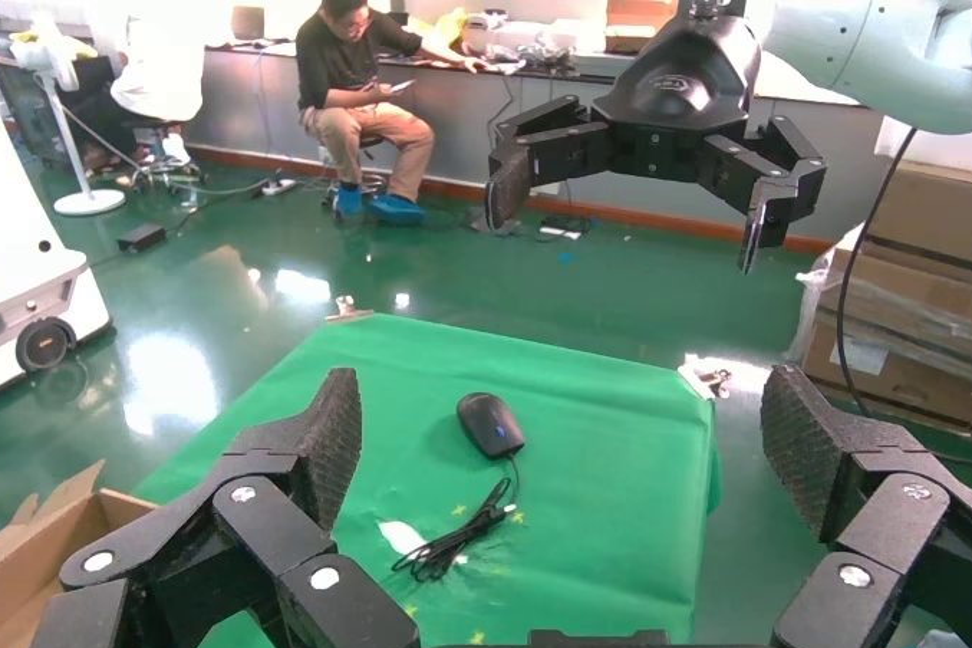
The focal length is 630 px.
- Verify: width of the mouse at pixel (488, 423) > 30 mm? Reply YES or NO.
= YES
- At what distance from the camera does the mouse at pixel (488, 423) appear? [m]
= 0.750
